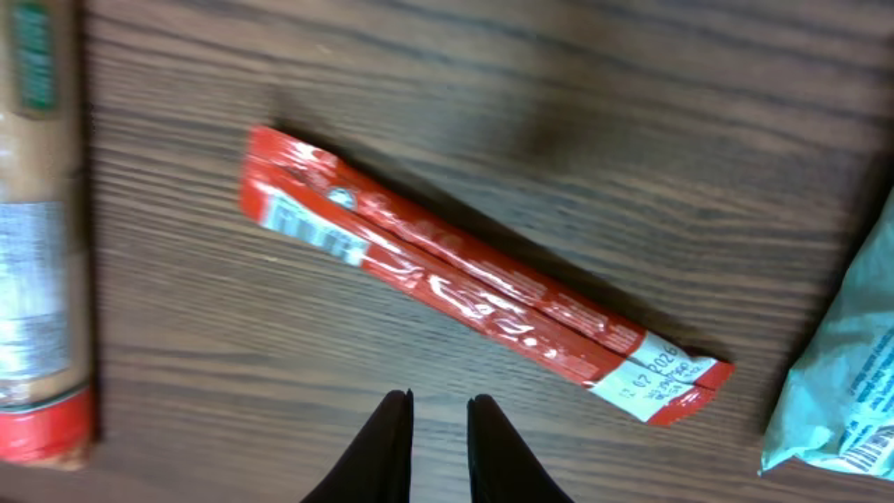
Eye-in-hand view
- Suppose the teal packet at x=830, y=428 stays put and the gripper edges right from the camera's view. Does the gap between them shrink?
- yes
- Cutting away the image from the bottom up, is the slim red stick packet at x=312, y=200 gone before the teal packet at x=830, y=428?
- no
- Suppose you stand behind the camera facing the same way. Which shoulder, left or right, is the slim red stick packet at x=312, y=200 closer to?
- left
